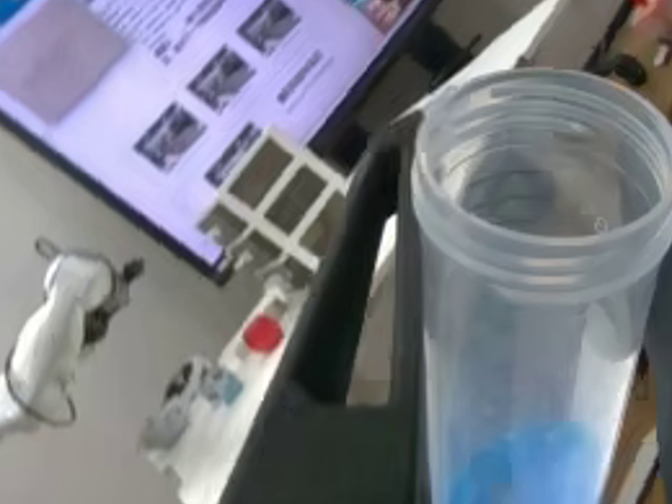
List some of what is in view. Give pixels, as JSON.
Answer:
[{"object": "clear tube", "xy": [533, 326]}]

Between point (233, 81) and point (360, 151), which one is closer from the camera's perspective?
point (233, 81)

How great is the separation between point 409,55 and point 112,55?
109.9cm

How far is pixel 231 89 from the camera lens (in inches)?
111.49

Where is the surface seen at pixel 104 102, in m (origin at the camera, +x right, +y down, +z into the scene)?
(-0.717, -0.478, 2.727)

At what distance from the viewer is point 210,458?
1.582 meters

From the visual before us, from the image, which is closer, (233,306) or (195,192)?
(195,192)

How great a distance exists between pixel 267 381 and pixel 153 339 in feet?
4.914

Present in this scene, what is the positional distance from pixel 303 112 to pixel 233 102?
0.774ft

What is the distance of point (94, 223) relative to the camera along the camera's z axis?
3.023m

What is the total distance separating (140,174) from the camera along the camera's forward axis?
8.971ft

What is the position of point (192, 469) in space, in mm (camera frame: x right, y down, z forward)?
(-260, 403, 1658)

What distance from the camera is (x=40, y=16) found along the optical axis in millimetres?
2706

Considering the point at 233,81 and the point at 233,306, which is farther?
the point at 233,306

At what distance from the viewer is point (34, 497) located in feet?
9.474

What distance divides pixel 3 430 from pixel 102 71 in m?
1.544

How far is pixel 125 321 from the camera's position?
301.4 centimetres

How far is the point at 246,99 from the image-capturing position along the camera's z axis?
9.332 ft
